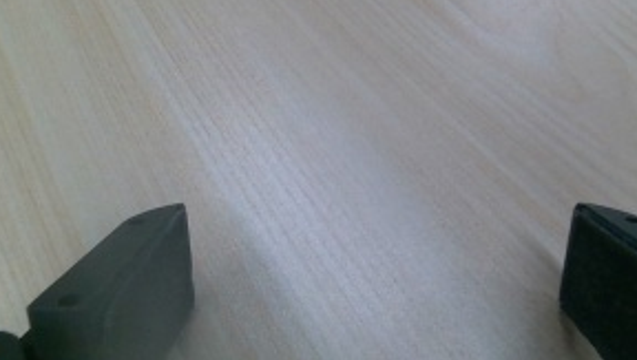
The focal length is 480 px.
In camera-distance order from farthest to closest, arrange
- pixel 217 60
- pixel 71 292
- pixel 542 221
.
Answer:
pixel 217 60, pixel 542 221, pixel 71 292

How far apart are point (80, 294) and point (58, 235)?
58 millimetres

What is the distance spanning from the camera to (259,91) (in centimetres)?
13.5

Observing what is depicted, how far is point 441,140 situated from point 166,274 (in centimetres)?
7.6

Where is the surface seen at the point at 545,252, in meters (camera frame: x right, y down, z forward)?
(0.051, 0.017, 0.106)

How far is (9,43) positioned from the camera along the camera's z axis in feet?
0.484

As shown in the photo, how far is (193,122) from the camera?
130 millimetres

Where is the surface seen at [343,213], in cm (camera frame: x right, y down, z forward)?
(0.6, 0.8, 11.4)

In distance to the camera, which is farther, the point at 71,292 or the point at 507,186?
the point at 507,186

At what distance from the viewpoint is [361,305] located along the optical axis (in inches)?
4.02

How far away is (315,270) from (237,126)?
0.148ft

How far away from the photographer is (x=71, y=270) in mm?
69

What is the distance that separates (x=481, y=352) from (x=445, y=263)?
20 millimetres

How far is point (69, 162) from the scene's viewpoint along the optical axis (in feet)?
0.407

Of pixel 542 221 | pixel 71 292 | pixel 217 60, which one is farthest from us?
pixel 217 60

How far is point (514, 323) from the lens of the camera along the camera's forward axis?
0.099 m

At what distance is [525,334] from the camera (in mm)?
97

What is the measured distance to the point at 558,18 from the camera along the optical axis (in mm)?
145

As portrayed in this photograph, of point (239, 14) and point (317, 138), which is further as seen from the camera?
point (239, 14)

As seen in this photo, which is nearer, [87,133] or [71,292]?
[71,292]

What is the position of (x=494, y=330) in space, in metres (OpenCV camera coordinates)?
(0.037, 0.032, 0.098)

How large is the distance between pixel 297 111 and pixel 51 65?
0.241 ft
